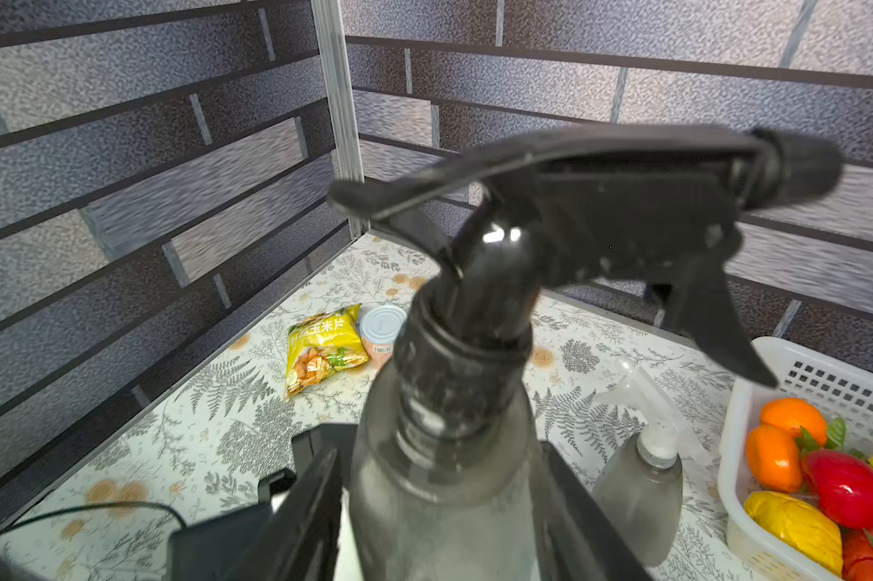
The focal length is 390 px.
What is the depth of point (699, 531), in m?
0.43
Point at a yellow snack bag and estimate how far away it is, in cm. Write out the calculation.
Pixel: (326, 348)
Opposite edges: (310, 317), (334, 372)
Size in pixels = √((334 - 310)² + (372 - 317)²) = 60 px
Actual size ≈ 9.5 cm
Depth = focal length · actual size / size in pixels = 390 · 9.5 / 60 = 61.8 cm
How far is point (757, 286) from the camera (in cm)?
58.6
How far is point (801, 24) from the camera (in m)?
0.44
